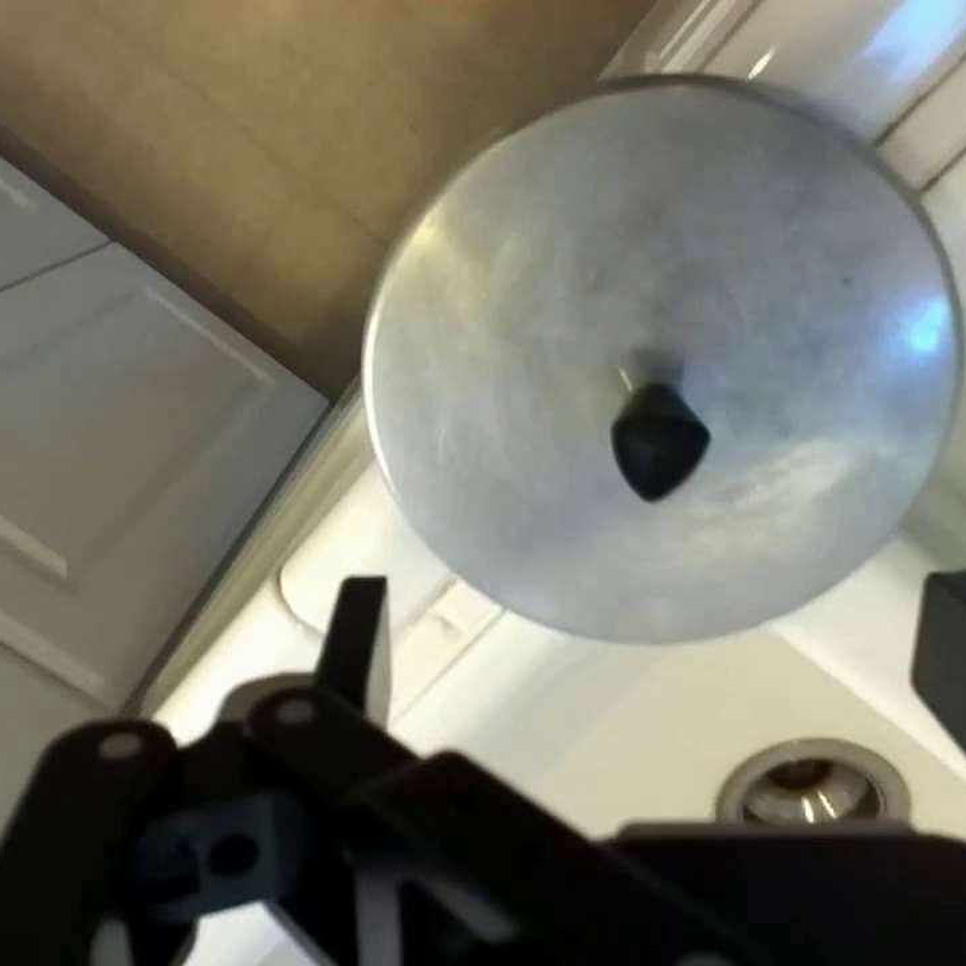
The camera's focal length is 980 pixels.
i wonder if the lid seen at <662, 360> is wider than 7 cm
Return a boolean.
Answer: true
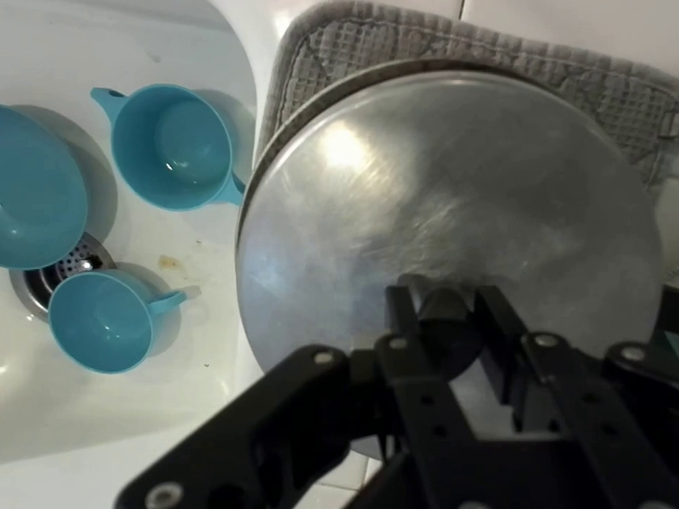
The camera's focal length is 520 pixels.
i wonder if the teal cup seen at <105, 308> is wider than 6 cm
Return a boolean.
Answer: true
